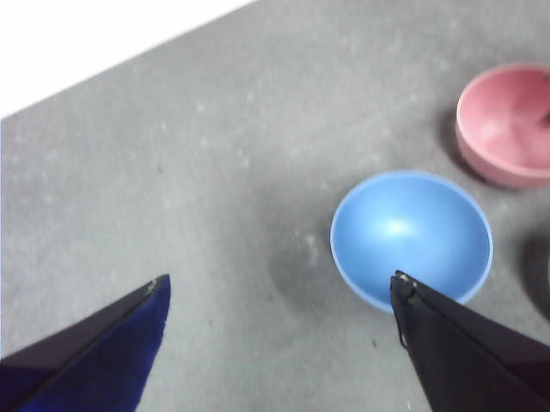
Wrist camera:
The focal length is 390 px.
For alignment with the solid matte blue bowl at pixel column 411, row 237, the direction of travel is right.
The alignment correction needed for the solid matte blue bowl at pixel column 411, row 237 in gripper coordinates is 0.148 m right and 0.117 m down.
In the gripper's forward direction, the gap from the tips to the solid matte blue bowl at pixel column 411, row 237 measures 0.291 m.
